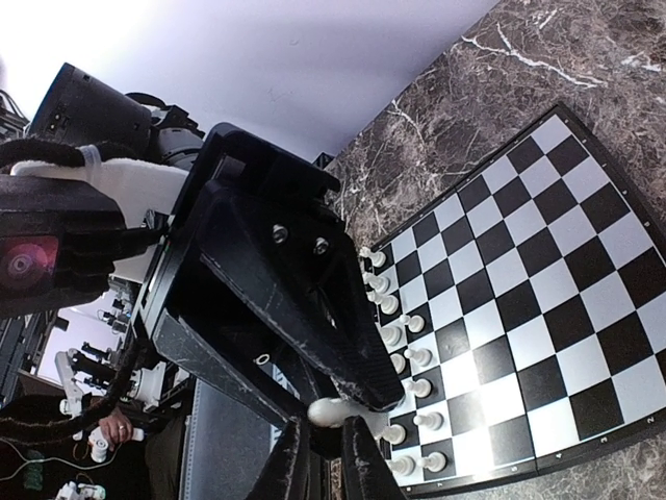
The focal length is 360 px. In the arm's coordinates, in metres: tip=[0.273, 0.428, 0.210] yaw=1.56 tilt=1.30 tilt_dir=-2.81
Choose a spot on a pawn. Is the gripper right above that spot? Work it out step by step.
Pawn: at (435, 460)
Going straight down, the gripper lands at: (539, 442)
Offset right in the picture: about -0.082 m
Offset up in the picture: about 0.005 m (measured in the arm's xy plane; from this camera angle, the point appears below the landing spot)
Picture right, in the arm's axes = (cos(yaw), sin(yaw)) = (cos(1.56), sin(1.56)) = (0.011, 1.000)
Picture up, in the arm's axes = (-sin(yaw), cos(yaw)) = (-1.000, 0.011)
Move = offset right * picture right + offset up * picture up = -0.082 * (0.011, 1.000) + 0.005 * (-1.000, 0.011) = (-0.006, -0.082) m
Target = tip + move = (0.273, 0.428) + (-0.006, -0.082) = (0.267, 0.346) m
Distance to move = sqrt((-0.006)^2 + (-0.082)^2) = 0.082 m
Lined up (within 0.02 m)? 0.082 >= 0.02, so no
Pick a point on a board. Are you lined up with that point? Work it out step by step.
Board: at (531, 270)
Going straight down, the gripper lands at: (539, 442)
Offset right in the picture: about 0.030 m (measured in the arm's xy plane; from this camera angle, the point appears left of the landing spot)
Offset up in the picture: about 0.122 m
Picture right, in the arm's axes = (cos(yaw), sin(yaw)) = (cos(1.56), sin(1.56)) = (0.011, 1.000)
Picture up, in the arm's axes = (-sin(yaw), cos(yaw)) = (-1.000, 0.011)
Move = offset right * picture right + offset up * picture up = 0.030 * (0.011, 1.000) + 0.122 * (-1.000, 0.011) = (-0.122, 0.031) m
Target = tip + move = (0.273, 0.428) + (-0.122, 0.031) = (0.151, 0.459) m
Distance to move = sqrt((-0.122)^2 + 0.031^2) = 0.126 m
Lined up (within 0.02 m)? 0.126 >= 0.02, so no
